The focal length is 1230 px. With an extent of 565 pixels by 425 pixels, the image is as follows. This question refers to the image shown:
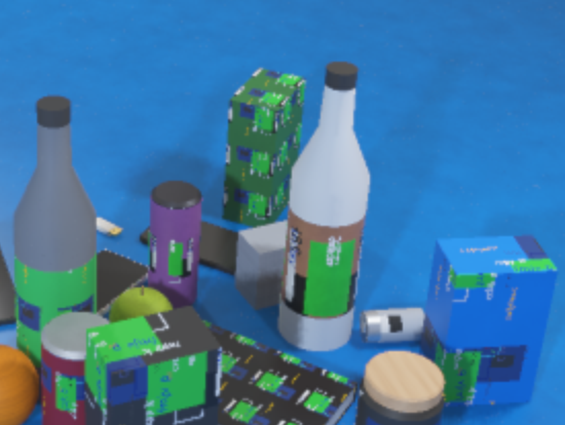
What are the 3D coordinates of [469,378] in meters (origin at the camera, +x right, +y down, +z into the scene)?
(0.176, 0.157, 1.207)

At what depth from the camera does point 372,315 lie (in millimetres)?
1282

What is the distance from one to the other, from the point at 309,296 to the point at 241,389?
12.2cm

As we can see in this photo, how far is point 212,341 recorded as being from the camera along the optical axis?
0.98 m

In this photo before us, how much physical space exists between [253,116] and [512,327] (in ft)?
1.27

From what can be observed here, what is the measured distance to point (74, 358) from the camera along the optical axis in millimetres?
1045

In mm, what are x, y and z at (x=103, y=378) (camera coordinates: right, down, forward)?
(-138, 129, 956)

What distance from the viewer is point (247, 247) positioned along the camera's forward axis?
1.31 meters

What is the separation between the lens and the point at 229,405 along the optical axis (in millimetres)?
1161

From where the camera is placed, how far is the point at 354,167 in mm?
1183

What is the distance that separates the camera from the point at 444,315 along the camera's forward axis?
1.18 meters

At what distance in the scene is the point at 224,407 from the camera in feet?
3.80
